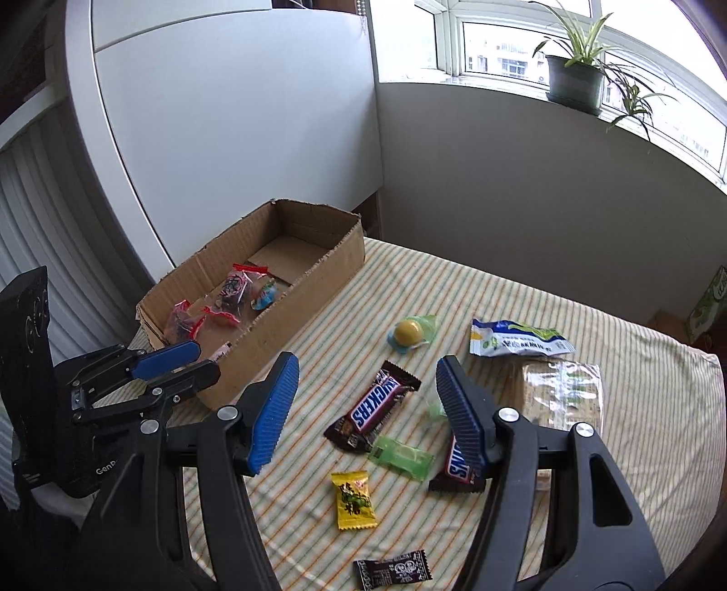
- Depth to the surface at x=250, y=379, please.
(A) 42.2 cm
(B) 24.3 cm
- (B)
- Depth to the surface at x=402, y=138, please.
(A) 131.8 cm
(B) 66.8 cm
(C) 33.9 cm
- (B)
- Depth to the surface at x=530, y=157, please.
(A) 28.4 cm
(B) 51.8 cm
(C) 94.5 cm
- (B)
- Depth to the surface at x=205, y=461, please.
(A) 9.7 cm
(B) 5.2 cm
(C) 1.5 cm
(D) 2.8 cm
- (B)
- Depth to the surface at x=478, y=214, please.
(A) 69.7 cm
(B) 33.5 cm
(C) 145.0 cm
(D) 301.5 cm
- (A)
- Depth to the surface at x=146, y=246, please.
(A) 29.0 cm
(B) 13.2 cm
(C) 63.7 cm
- (A)
